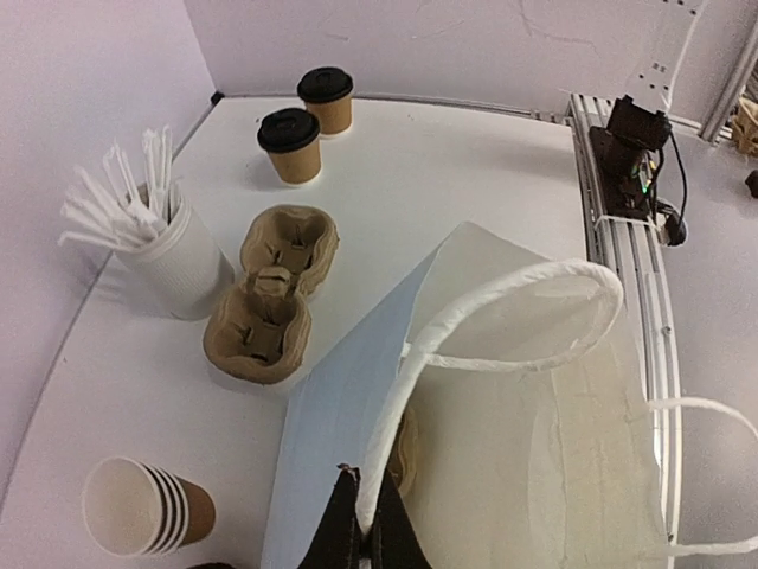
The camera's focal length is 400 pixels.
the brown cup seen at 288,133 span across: 8 cm
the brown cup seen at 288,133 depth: 51 cm
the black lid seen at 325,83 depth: 57 cm
